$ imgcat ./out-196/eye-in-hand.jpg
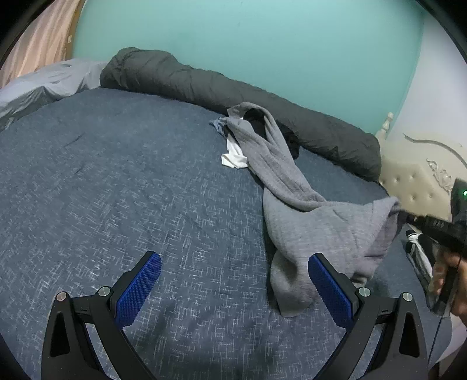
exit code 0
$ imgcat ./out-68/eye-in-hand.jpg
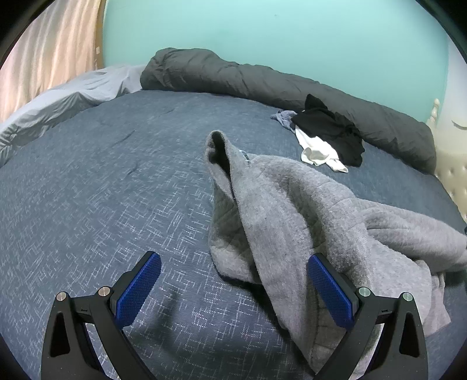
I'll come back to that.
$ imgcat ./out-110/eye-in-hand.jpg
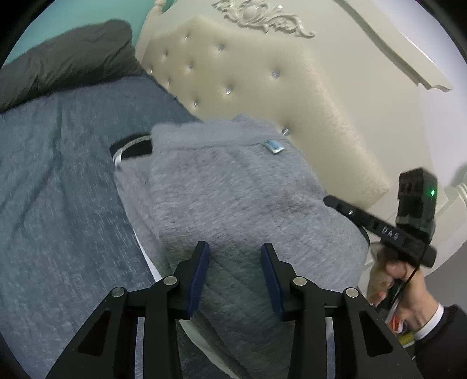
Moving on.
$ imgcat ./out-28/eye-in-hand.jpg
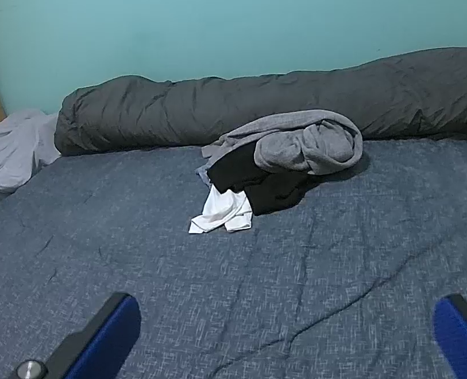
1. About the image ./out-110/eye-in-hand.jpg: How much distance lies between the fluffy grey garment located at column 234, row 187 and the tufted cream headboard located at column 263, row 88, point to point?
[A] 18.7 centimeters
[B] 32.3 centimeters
[B]
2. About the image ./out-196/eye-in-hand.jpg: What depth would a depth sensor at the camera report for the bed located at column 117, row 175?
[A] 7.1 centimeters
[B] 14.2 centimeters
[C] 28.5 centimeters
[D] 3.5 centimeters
[C]
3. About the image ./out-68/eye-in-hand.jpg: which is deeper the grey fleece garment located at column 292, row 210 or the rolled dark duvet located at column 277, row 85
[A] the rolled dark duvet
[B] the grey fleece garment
[A]
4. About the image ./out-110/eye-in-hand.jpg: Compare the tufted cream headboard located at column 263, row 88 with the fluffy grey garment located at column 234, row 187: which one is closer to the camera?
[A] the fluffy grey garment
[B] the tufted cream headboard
[A]
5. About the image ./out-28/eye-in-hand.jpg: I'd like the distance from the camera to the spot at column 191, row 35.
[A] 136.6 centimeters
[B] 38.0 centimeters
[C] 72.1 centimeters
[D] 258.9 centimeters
[A]
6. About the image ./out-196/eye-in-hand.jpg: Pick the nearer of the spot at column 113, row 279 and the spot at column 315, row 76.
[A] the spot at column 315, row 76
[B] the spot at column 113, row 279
[B]
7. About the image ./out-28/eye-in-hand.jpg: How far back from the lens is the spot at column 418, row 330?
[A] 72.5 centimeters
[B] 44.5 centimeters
[B]
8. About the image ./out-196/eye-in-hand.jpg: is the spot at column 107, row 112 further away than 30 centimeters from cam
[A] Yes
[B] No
[A]
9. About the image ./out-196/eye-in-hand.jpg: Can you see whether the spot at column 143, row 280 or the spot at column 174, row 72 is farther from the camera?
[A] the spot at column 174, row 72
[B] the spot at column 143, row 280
[A]
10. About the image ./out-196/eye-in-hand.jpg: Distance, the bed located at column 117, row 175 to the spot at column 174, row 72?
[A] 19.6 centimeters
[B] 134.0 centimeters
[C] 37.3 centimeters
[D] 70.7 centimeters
[D]
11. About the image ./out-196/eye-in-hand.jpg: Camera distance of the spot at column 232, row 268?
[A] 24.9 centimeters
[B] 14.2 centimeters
[A]
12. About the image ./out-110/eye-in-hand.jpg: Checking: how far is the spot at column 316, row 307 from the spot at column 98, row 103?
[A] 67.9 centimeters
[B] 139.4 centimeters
[A]
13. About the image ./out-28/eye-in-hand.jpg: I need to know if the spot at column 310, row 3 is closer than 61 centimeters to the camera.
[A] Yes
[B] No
[B]
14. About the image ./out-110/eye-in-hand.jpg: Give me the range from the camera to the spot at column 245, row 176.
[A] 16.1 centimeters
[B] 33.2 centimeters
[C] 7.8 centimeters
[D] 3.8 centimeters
[A]
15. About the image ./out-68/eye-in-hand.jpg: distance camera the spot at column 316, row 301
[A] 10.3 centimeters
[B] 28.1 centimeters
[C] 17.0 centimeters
[A]
